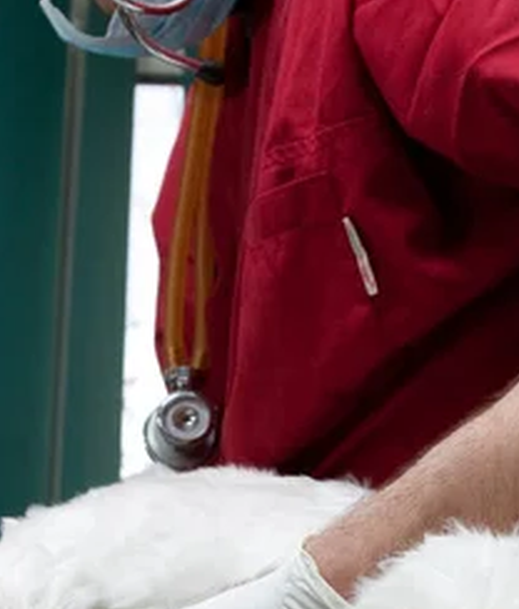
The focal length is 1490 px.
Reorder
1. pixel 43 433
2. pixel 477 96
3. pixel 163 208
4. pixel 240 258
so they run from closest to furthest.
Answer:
pixel 477 96 < pixel 240 258 < pixel 163 208 < pixel 43 433

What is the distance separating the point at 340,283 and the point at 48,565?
285 mm

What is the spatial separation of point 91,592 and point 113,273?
45.3 inches

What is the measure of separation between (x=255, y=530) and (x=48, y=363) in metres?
1.11

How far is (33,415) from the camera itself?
6.59 feet

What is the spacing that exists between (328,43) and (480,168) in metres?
0.15

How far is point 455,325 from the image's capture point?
974 millimetres

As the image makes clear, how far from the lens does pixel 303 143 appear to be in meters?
0.96

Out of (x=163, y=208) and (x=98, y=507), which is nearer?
(x=98, y=507)

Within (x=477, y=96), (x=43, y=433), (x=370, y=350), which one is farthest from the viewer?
(x=43, y=433)

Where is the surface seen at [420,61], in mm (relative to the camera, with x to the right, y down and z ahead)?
(91, -138, 869)

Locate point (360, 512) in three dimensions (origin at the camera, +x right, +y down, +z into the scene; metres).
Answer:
(0.06, 0.12, 0.89)

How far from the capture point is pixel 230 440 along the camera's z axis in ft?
3.63

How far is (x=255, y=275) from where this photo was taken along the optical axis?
0.99 m

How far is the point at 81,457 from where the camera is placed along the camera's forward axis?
78.6 inches

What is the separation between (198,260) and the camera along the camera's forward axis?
124 cm

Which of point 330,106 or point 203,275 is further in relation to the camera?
point 203,275

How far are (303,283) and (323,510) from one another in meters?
0.15

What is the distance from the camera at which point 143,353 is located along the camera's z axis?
7.24ft

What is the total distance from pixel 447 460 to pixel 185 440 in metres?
0.38

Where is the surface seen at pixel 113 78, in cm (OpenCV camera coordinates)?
(-22, -33, 222)

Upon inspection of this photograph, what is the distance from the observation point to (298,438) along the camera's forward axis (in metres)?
1.05
